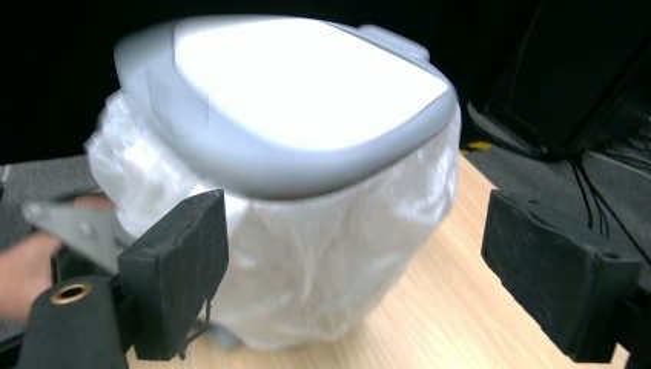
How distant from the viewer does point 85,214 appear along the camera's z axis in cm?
21.9

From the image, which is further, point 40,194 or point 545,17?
point 545,17

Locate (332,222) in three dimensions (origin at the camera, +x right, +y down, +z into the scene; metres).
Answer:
(0.004, 0.021, 0.181)

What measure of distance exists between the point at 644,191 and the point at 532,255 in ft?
6.625

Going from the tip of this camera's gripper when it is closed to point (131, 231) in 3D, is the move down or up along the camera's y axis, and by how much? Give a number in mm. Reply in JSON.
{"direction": "down", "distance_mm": 23}

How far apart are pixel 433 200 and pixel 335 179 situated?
0.088 m

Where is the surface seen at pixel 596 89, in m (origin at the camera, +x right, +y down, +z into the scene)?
(1.094, -0.379, 1.334)

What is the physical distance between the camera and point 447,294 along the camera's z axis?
39.8 cm

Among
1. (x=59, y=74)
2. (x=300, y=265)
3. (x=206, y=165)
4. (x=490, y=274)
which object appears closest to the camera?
(x=206, y=165)

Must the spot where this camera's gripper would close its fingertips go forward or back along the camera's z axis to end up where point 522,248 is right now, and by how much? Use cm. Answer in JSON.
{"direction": "back", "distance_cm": 3.3}

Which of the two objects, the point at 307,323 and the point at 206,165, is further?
the point at 307,323

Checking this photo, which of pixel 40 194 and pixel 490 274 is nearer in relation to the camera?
pixel 490 274

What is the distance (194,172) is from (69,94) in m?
1.036

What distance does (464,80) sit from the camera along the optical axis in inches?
63.11

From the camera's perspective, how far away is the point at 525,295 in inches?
3.13

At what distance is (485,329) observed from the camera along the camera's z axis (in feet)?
1.219

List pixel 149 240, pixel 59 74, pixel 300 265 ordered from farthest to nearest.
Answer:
pixel 59 74 → pixel 300 265 → pixel 149 240

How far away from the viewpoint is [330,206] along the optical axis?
6.79 inches

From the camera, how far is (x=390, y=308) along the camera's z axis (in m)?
0.379

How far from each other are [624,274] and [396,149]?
0.132 metres

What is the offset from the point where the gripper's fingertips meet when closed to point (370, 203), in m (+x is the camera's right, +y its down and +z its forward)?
(0.017, 0.005, 0.078)

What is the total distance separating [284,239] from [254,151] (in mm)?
49

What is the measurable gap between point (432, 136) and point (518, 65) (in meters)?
1.644

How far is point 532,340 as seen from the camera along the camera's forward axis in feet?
1.205

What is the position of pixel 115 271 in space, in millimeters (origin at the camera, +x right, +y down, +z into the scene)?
(-143, 60, 227)

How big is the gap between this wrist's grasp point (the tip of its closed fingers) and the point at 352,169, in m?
0.059

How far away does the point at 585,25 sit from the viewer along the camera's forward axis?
4.176 ft
